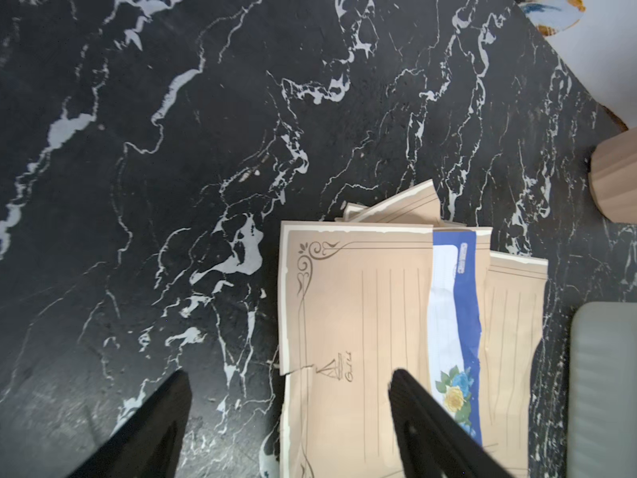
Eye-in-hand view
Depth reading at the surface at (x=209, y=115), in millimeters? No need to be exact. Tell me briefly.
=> Roughly 176 mm.
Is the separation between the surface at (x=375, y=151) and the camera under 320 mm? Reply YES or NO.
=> YES
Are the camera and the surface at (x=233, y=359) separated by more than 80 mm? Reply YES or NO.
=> YES
